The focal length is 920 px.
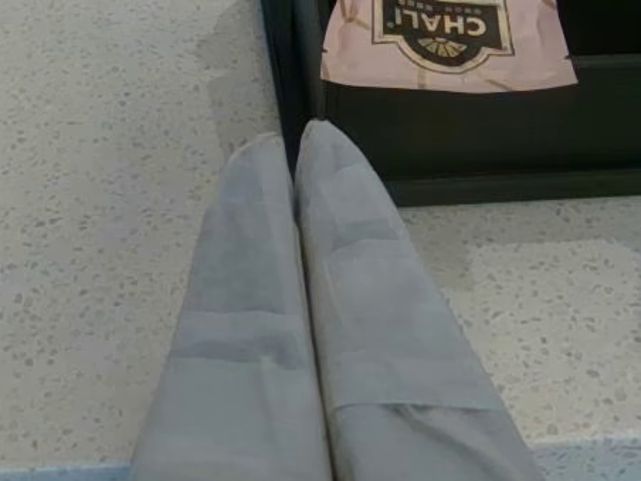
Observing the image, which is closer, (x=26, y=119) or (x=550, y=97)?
(x=550, y=97)

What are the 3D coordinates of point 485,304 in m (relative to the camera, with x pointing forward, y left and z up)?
(0.349, -0.060, -0.023)

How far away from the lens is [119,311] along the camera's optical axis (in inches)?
13.16

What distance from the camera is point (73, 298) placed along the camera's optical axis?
33.7 centimetres

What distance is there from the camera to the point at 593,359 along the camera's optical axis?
335 mm

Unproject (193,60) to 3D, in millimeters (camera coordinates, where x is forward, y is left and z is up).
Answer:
(440, 61, 87)

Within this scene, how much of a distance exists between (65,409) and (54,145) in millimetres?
135

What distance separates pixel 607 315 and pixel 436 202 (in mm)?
76

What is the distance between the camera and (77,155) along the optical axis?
1.276 feet

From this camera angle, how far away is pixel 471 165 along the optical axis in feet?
1.197

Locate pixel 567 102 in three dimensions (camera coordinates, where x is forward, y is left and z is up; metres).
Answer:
(0.347, -0.089, 0.050)

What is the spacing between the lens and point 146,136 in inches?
15.76

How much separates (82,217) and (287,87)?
0.115m

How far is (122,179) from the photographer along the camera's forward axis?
38.1cm

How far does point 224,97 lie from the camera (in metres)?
0.422

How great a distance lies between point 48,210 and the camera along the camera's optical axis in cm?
36.5

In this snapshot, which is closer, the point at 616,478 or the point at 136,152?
the point at 616,478

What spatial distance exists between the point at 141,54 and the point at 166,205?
10.5 centimetres

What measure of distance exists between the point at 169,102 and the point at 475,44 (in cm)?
14.6

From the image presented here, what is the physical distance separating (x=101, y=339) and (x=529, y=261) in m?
0.164
